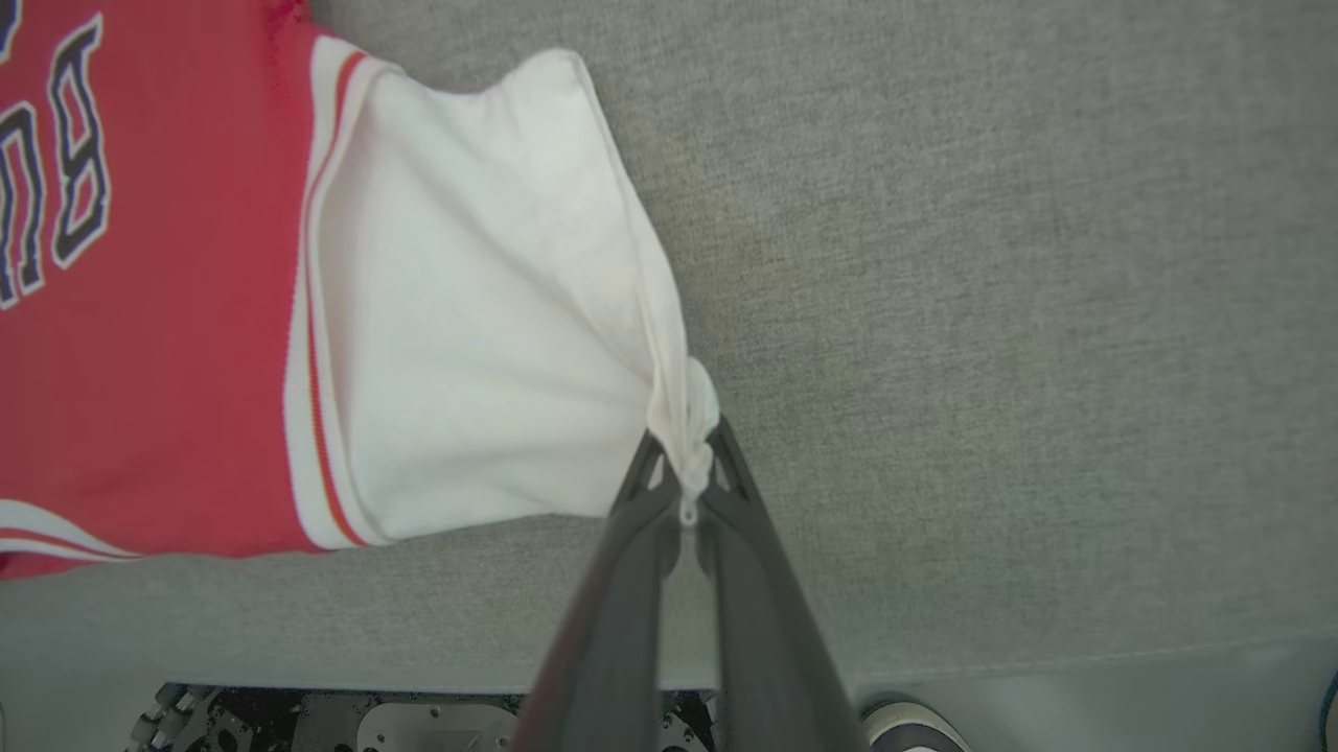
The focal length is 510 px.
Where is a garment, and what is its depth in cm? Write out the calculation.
Location: (285, 314)
Endpoints: (358, 50), (358, 544)
Apparent span = 544 - 50 = 494 px
True span ≈ 12.2 cm
Depth = focal length × true span / apparent span = 510 × 12.2 / 494 = 12.6 cm
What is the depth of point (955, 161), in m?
0.110
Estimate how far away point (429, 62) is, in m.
0.121
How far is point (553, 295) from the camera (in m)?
0.120
